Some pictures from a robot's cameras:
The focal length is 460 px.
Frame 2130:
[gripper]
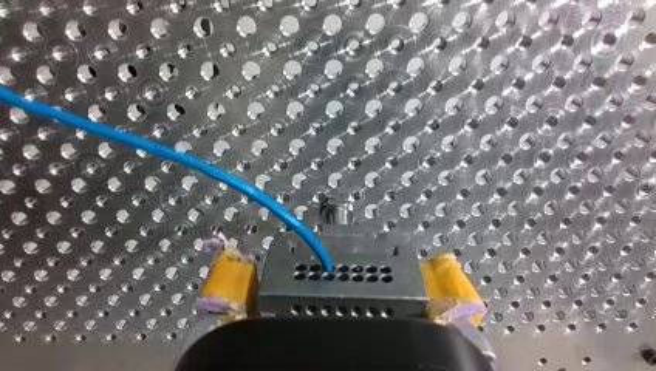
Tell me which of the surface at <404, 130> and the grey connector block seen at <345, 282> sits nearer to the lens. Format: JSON {"answer": "grey connector block seen at <345, 282>"}
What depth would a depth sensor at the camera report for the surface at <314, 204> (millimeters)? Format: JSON {"answer_mm": 262}
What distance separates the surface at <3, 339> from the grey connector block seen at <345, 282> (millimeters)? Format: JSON {"answer_mm": 293}
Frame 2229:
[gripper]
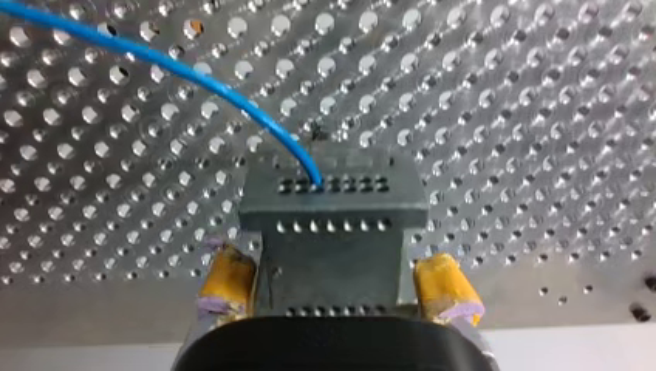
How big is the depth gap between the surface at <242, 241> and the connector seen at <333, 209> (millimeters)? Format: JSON {"answer_mm": 165}
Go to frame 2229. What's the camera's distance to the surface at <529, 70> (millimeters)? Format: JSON {"answer_mm": 228}
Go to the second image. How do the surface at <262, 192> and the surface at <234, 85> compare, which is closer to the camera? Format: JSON {"answer": "surface at <262, 192>"}
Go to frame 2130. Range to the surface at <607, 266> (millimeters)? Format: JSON {"answer_mm": 283}
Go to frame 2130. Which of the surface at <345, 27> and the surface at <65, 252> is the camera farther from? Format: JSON {"answer": "surface at <65, 252>"}
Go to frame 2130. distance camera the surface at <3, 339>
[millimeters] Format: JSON {"answer_mm": 309}
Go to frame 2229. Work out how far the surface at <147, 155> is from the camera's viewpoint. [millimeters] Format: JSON {"answer_mm": 251}
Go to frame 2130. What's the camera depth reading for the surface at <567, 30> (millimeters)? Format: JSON {"answer_mm": 219}
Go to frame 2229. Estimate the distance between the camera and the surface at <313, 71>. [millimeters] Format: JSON {"answer_mm": 226}
